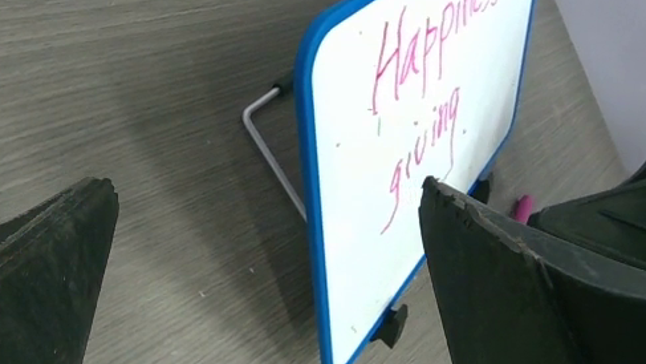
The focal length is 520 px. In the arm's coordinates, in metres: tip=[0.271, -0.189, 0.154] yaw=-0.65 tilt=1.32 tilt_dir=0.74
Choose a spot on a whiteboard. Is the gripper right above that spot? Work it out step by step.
Whiteboard: pixel (407, 69)
Where the gripper would land: (105, 254)
Gap right in the image ≈ 0.097 m
Gap up in the image ≈ 0.080 m
Image right, in the arm's axes = (cos(yaw), sin(yaw)) = (cos(-0.65), sin(-0.65)) = (0.796, -0.605)
Image up, in the arm's axes = (-sin(yaw), cos(yaw)) = (0.605, 0.796)
Move = gap right * image right + gap up * image up = 0.097 * (0.796, -0.605) + 0.080 * (0.605, 0.796) = (0.126, 0.005) m
Target = tip + move = (0.271, -0.189) + (0.126, 0.005) = (0.397, -0.184) m
Distance to move = sqrt(0.126^2 + 0.005^2) = 0.126 m
Lined up (within 0.02 m)? 0.126 >= 0.02, so no
